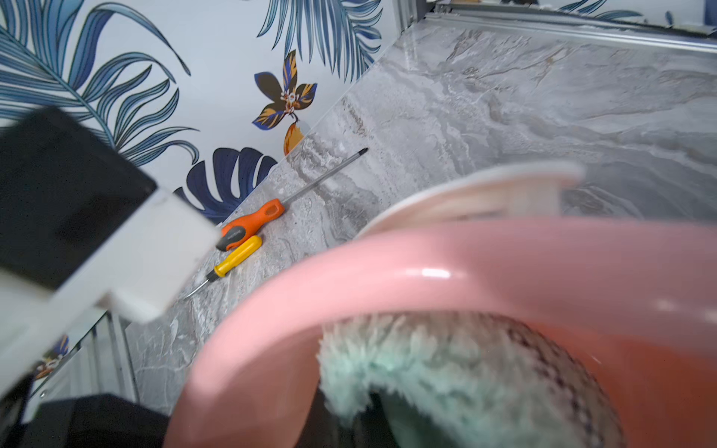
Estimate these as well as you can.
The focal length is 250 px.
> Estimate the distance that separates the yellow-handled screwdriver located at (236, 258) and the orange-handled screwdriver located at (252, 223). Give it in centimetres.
5.0cm.
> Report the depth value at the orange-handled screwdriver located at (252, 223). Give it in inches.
14.2in.
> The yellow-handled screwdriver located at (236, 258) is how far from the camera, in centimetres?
34.7cm.
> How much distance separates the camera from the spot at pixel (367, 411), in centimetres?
6.3cm.
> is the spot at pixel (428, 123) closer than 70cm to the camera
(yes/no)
Yes.
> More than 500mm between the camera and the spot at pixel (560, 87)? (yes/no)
No.
